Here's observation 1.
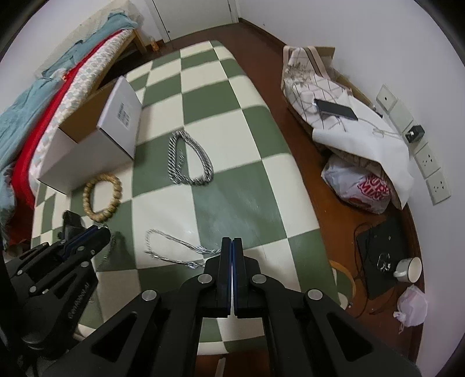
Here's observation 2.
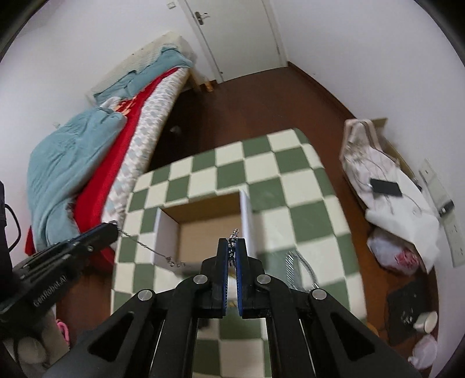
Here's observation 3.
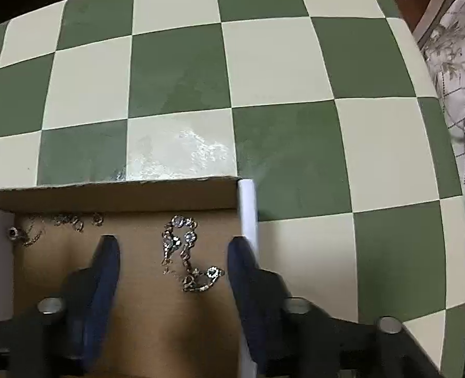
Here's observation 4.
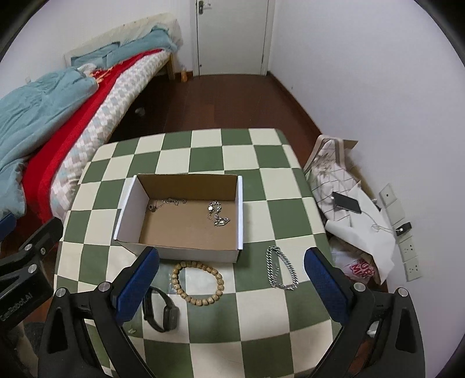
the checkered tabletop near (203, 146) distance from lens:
0.417 metres.
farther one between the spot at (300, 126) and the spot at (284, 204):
The spot at (300, 126).
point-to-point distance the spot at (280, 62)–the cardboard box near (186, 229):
2.020 metres.
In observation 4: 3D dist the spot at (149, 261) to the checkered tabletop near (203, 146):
0.364 metres.
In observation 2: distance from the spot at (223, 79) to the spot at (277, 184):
2.144 metres.
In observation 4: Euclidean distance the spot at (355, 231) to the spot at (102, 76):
1.856 metres.
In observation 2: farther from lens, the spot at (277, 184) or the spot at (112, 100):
The spot at (112, 100).
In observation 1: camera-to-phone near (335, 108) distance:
0.466 metres.
